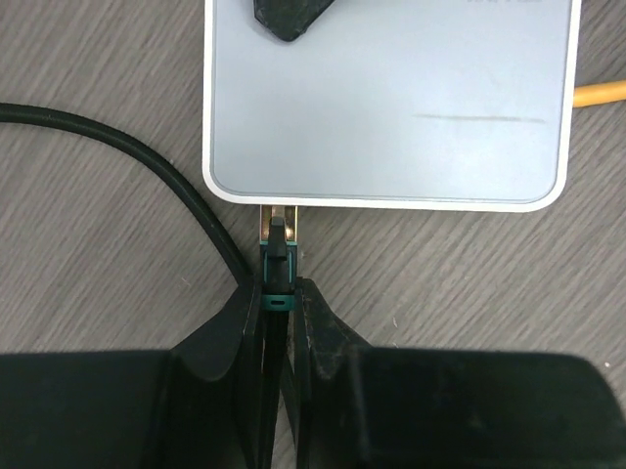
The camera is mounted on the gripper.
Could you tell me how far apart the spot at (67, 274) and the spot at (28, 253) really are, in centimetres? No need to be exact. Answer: around 2 centimetres
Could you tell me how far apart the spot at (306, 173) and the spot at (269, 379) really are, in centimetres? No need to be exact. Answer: around 6 centimetres
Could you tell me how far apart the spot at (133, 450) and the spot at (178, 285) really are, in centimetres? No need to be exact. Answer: around 13 centimetres
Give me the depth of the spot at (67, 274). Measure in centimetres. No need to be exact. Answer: around 16 centimetres
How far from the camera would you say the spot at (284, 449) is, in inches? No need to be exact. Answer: around 6 inches
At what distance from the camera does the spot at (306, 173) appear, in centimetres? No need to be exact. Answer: around 12 centimetres
